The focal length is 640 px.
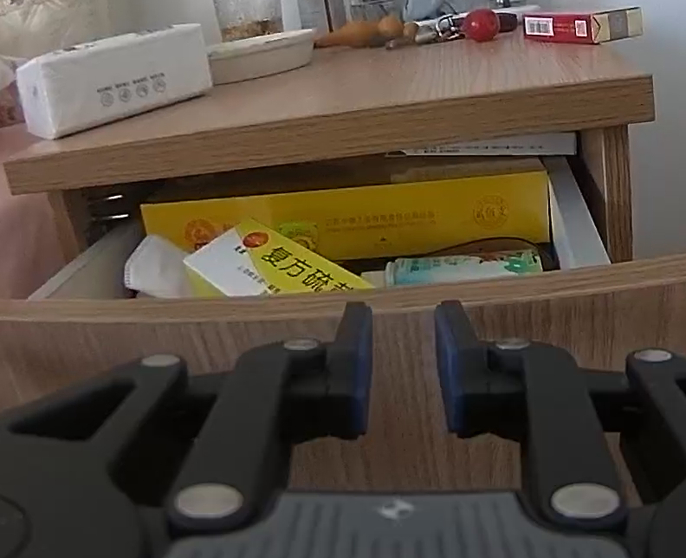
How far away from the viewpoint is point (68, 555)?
0.053 metres

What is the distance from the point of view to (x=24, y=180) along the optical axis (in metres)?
0.387

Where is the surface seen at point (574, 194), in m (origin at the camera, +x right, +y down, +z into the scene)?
(0.134, -0.047, 0.353)

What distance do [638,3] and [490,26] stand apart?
11.47 inches

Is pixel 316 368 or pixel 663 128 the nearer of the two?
pixel 316 368

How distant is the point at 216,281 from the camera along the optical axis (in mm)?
350

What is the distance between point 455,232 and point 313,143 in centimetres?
11.2

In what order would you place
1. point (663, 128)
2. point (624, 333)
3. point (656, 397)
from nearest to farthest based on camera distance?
point (656, 397) → point (624, 333) → point (663, 128)

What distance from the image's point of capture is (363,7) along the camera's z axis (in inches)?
25.26

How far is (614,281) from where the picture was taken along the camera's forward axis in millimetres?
158

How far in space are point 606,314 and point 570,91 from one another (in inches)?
6.98

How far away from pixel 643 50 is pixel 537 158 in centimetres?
40.9

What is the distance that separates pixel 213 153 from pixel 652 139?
588mm

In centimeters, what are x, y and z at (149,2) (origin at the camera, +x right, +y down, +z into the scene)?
(-26.3, -35.4, 76.6)

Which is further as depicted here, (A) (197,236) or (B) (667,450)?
(A) (197,236)

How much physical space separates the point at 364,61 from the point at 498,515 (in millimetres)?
498

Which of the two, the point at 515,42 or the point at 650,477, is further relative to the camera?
the point at 515,42

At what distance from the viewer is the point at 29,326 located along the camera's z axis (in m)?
0.221

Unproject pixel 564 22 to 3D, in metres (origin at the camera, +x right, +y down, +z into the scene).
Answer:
(0.159, -0.182, 0.418)

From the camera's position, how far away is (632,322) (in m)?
0.158

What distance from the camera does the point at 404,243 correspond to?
39.7 centimetres

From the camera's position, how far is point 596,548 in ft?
0.175

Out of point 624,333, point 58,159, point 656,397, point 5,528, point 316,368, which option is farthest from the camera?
point 58,159
